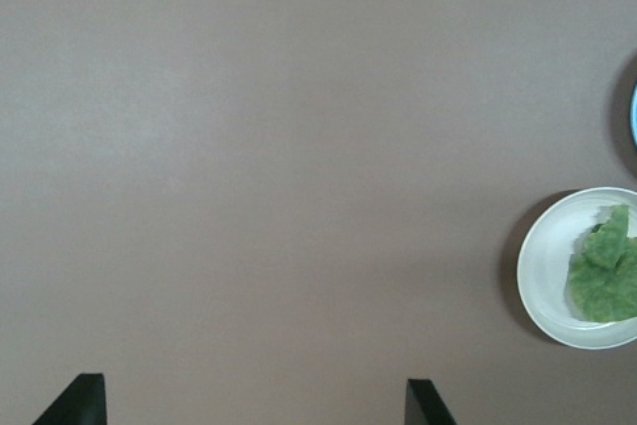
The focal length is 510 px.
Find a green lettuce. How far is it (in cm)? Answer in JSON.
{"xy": [610, 271], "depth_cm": 61.5}
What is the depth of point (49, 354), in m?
0.650
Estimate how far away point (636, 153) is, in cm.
61.3
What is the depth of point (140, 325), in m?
0.644
